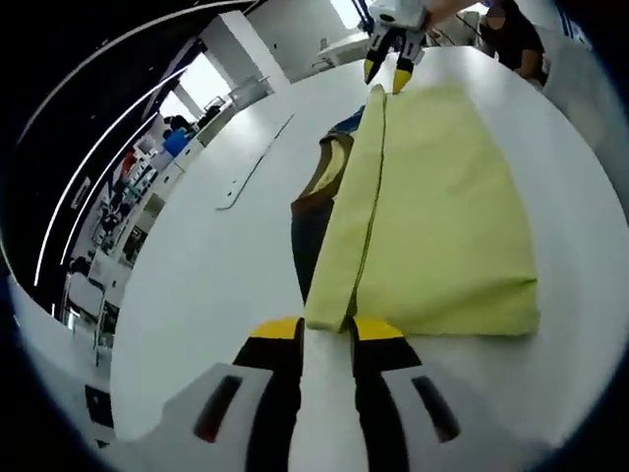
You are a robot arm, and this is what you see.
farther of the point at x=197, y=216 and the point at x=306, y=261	the point at x=197, y=216
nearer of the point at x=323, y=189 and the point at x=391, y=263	the point at x=391, y=263
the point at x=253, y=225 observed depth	26 cm
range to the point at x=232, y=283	22 cm
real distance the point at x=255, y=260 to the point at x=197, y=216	26 cm
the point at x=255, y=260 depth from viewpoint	22 cm
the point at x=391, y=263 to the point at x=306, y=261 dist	8 cm
